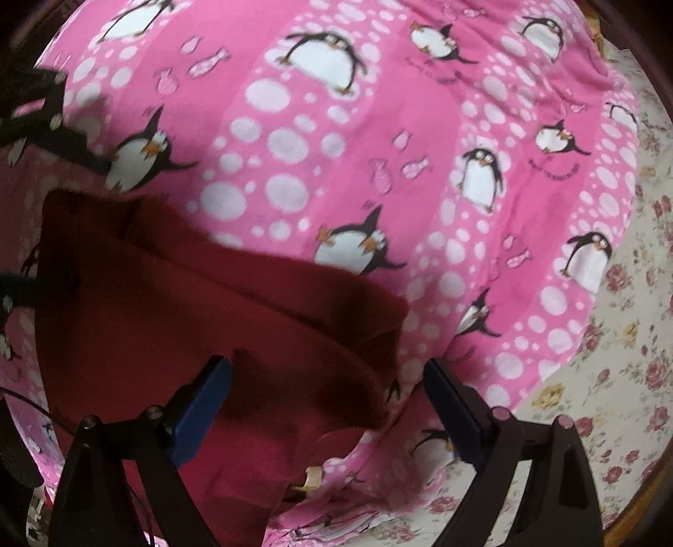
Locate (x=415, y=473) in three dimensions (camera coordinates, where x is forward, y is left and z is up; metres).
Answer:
(0.160, -0.073, -0.152)

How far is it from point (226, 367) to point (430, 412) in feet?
0.526

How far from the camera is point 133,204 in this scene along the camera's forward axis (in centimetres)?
9.3

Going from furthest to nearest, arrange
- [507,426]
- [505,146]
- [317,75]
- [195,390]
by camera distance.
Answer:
[505,146], [317,75], [195,390], [507,426]

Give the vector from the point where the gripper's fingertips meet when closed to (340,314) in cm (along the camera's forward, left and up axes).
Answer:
(0.5, -0.7, 2.2)

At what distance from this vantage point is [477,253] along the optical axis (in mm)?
172

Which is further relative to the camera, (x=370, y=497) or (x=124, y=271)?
(x=370, y=497)

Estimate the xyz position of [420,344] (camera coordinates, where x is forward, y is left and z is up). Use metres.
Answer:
(0.188, -0.075, -0.045)

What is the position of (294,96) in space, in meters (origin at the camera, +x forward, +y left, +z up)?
(0.108, 0.016, 0.100)

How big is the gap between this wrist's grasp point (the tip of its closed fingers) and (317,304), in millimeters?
29

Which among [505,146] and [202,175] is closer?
[202,175]

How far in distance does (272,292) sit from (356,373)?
0.062 meters

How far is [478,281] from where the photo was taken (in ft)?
0.595

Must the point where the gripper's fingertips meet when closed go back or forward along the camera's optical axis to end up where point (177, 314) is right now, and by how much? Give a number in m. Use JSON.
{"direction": "back", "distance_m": 0.026}

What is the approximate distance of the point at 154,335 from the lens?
10.1 cm

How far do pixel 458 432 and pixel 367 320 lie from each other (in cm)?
7.6

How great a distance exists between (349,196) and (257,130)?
0.062m

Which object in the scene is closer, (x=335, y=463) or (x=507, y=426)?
(x=507, y=426)

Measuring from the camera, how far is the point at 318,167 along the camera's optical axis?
0.415 feet

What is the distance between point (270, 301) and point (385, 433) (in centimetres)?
16.8

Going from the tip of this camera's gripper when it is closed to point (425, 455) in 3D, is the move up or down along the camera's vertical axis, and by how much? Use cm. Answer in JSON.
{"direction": "down", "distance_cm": 9.6}

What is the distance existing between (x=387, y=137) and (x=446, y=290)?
11.8 centimetres

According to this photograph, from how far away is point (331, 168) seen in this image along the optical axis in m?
0.128

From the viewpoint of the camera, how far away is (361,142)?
0.126 meters

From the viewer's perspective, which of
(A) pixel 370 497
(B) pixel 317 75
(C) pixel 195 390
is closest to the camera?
(C) pixel 195 390

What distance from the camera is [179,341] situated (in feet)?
0.345

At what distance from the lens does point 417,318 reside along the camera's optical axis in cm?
18.4
